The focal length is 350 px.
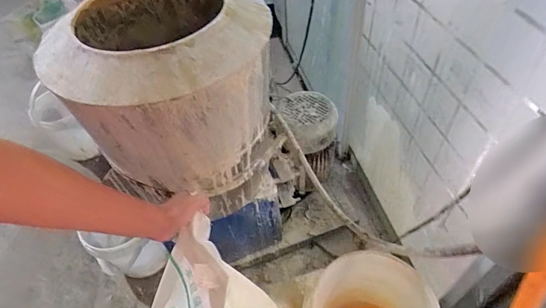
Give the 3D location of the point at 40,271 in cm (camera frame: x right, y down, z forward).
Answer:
(-88.6, 44.9, 133.8)

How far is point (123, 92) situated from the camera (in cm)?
59.4

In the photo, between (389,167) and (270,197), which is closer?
(270,197)

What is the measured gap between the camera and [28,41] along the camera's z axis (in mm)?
2306

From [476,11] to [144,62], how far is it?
0.71 meters

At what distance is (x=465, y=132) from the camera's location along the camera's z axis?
2.657 feet

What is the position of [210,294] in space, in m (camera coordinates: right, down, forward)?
(-0.101, 0.226, 0.565)

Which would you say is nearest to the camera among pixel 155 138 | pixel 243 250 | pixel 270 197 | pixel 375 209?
pixel 155 138

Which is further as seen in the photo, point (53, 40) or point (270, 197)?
point (270, 197)

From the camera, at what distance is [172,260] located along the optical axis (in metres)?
0.63

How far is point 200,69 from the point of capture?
611 mm

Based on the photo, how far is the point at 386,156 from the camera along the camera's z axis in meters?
1.24

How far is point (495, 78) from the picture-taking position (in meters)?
0.69

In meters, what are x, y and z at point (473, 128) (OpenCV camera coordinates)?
(0.453, -0.057, 0.790)

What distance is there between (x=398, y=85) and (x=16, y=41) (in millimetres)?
2438

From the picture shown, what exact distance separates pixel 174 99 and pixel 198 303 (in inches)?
13.66

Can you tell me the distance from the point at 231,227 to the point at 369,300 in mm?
436

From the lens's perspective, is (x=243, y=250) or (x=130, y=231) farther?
(x=243, y=250)

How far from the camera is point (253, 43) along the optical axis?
26.51 inches

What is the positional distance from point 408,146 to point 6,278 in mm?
1524

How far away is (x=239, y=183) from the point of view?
2.925ft

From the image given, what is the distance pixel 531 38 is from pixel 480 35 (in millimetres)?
233

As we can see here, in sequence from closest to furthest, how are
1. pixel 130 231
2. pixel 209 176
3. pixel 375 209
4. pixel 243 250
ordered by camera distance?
pixel 130 231, pixel 209 176, pixel 243 250, pixel 375 209
